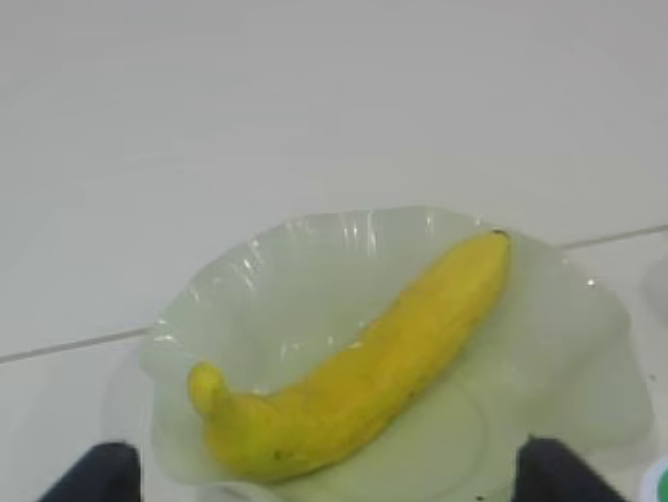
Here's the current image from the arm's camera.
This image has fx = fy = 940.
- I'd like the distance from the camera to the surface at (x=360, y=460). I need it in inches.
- About 16.9 in.
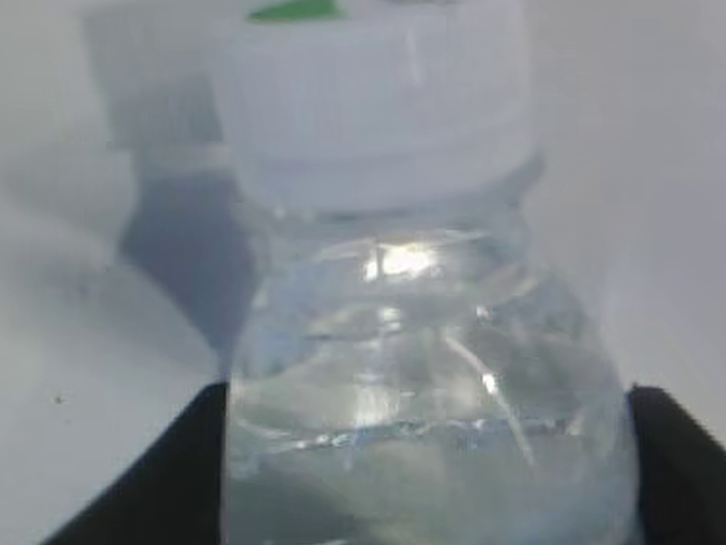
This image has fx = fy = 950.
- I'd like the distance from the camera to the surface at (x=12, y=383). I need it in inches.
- About 5.6 in.
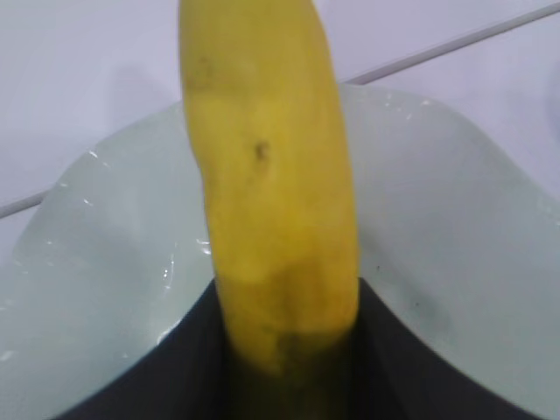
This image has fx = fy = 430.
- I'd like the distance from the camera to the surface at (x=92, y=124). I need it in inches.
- About 9.3 in.
